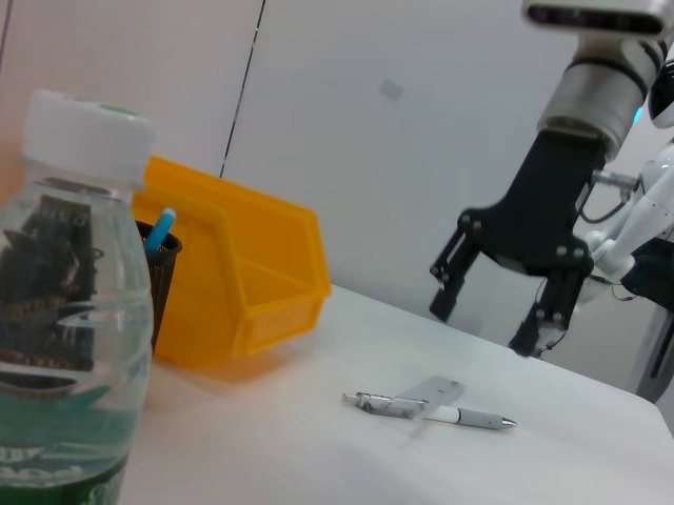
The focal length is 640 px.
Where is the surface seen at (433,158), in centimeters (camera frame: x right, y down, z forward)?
(13.1, -12.3, 81.3)

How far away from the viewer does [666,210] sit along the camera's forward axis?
168.7 cm

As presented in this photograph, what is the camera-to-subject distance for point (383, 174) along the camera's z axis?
2.725 feet

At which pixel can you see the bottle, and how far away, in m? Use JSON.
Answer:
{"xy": [63, 317], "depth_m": 0.165}

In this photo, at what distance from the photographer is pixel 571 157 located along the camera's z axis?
1.406 feet

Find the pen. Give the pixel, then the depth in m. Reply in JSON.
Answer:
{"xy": [474, 418], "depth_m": 0.501}

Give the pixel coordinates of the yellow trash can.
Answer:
(243,274)

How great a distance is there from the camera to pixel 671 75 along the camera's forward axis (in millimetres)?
1827

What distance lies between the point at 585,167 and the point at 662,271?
154.1 cm

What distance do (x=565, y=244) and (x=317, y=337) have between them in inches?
10.54

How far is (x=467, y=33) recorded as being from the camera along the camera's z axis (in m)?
0.781

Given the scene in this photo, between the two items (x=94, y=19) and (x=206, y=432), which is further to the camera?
(x=94, y=19)

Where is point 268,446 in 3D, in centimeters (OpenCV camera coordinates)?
(-3.7, 11.5, 38.5)

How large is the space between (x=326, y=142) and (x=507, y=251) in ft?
1.490

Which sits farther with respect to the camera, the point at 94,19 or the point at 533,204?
the point at 94,19

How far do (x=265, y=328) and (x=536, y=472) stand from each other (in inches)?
8.45

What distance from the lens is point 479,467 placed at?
1.429 ft

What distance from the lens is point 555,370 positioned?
725mm

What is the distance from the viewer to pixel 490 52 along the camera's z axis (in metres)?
0.779

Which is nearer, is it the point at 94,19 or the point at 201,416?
the point at 201,416
